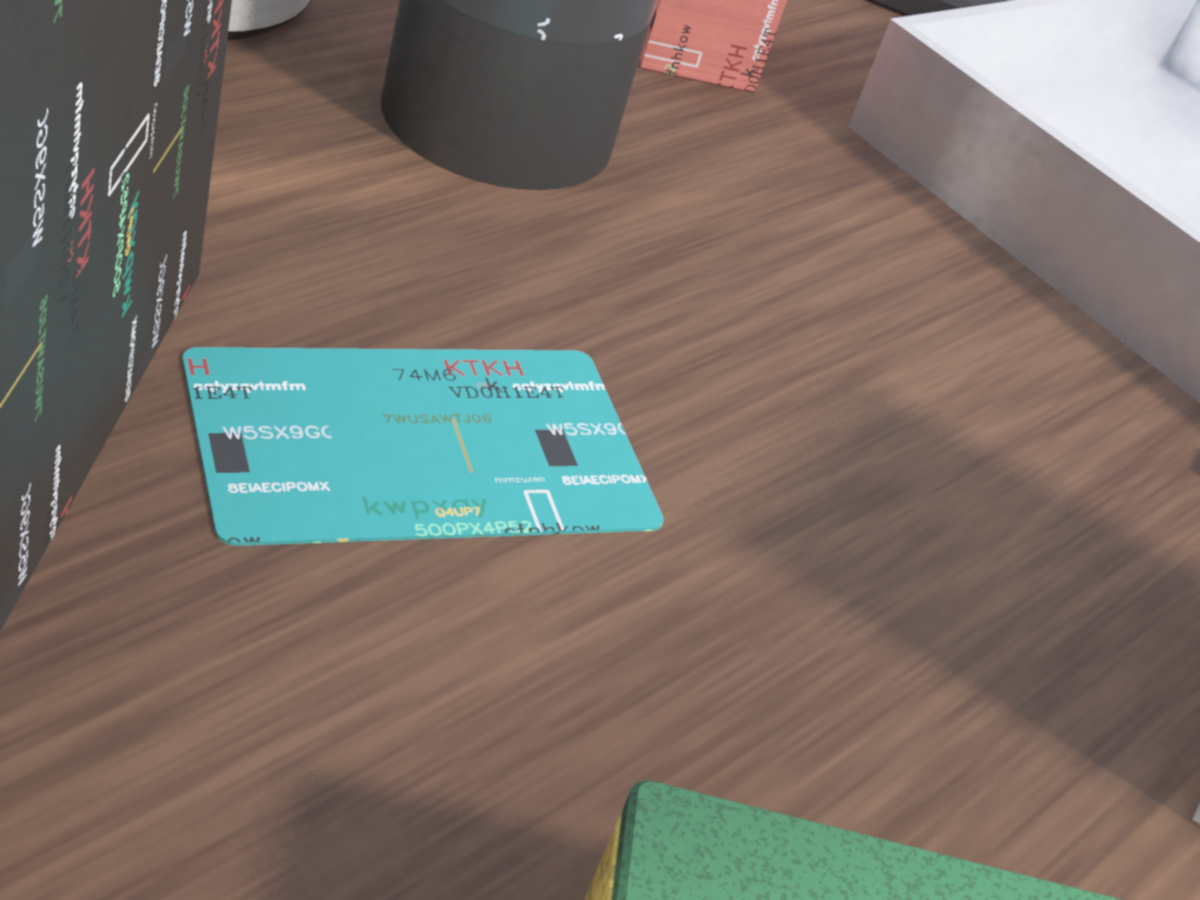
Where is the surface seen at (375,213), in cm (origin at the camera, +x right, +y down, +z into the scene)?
(-5.1, -5.4, 38.1)

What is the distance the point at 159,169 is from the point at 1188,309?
248mm

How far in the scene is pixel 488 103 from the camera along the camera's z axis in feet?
1.277

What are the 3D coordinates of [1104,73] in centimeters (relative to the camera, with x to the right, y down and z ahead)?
(16.2, -12.1, 53.8)

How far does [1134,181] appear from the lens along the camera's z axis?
1.595 feet

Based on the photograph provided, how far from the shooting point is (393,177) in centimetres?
39.4

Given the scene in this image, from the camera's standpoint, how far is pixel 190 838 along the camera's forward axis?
24.6 cm

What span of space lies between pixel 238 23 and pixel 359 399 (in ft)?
0.447

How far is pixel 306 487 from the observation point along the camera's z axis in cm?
30.7

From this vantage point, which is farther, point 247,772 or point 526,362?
point 526,362

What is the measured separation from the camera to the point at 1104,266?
16.54 inches

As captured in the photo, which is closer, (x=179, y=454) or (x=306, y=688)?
(x=306, y=688)

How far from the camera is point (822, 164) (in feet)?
1.485

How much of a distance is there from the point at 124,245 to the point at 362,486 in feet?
0.208

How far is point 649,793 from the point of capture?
0.737 ft

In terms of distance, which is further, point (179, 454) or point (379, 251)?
point (379, 251)

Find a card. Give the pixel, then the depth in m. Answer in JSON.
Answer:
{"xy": [410, 445], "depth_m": 0.323}

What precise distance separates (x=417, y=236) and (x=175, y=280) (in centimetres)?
6.9
